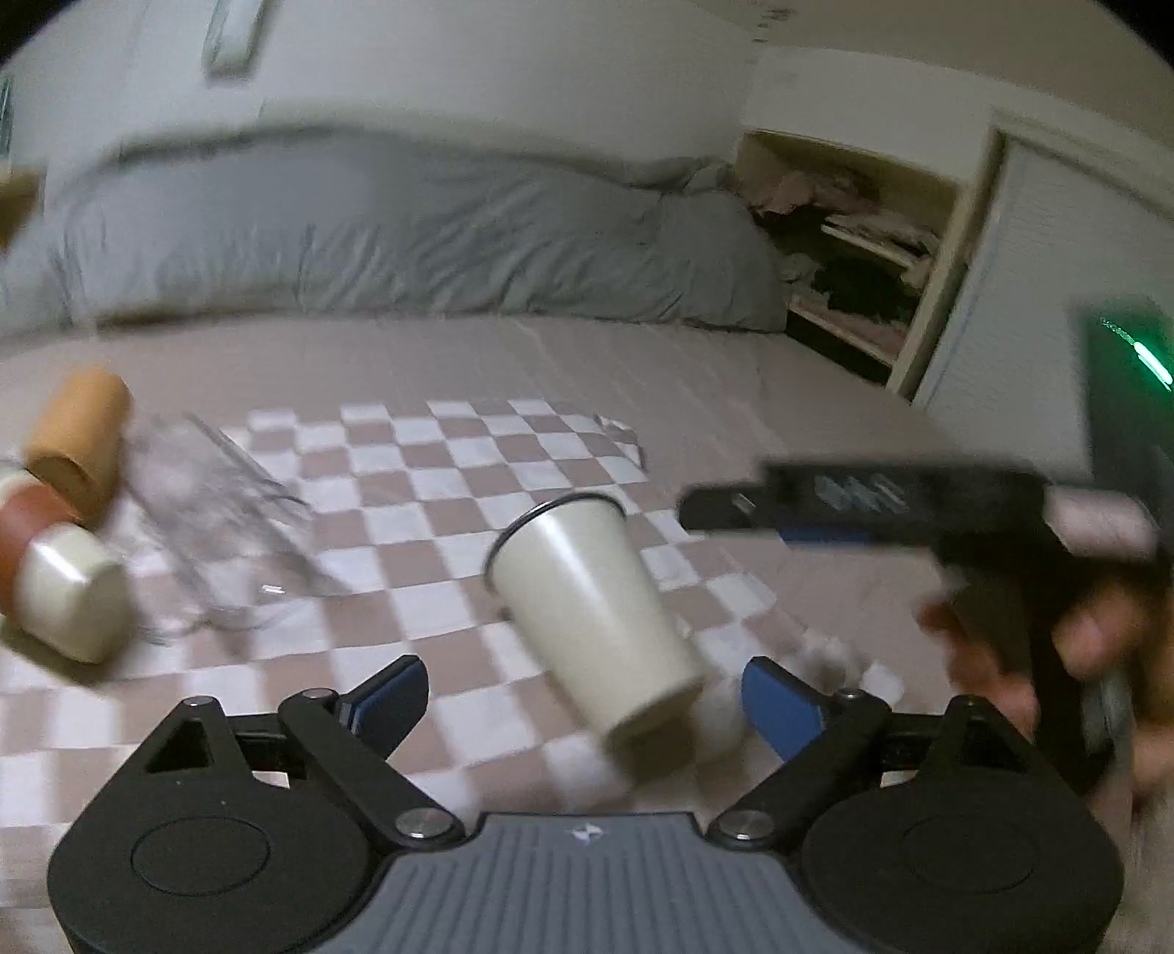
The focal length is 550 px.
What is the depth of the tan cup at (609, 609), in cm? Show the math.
Real size ≈ 6.5 cm
Opposite edges: (533, 649), (655, 586)
Size in the image = √((655 - 533)² + (649 - 586)²) = 137 px
Depth = focal length × real size / size in the image = 550 × 6.5 / 137 = 26.1 cm
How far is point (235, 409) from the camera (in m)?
0.540
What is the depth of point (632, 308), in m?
1.136
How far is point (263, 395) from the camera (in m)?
0.580
